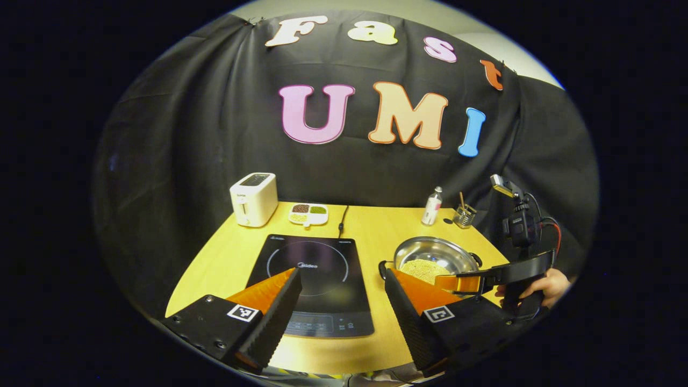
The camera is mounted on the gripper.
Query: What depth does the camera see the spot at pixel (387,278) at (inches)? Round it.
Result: 5
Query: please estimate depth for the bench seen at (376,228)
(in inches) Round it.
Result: 26
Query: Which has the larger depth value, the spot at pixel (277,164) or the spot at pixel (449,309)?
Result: spot at pixel (277,164)
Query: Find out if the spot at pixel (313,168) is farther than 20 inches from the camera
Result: yes
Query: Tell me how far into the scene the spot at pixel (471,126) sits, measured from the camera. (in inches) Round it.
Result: 24
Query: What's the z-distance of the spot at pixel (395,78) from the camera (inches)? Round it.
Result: 21
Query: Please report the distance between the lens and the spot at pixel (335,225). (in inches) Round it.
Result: 25
